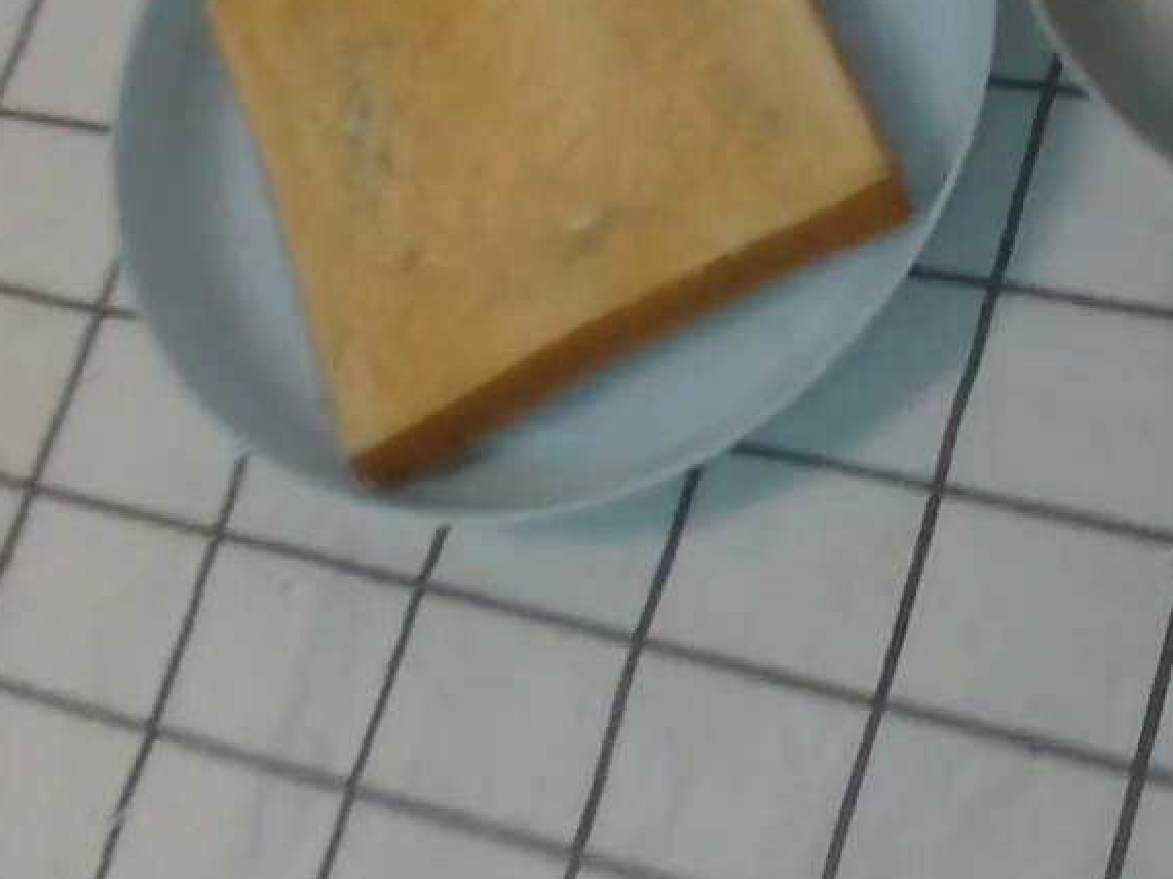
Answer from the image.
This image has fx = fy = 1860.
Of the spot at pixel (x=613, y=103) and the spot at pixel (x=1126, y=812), the spot at pixel (x=613, y=103) is higher.
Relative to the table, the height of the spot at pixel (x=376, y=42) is three centimetres.
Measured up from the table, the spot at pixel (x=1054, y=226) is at zero centimetres.
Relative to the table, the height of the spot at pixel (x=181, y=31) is two centimetres.
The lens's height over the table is thirty-two centimetres.
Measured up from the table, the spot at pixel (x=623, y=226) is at three centimetres.
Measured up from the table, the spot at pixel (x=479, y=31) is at three centimetres.
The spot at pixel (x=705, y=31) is three centimetres above the table.
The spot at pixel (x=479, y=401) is two centimetres above the table.
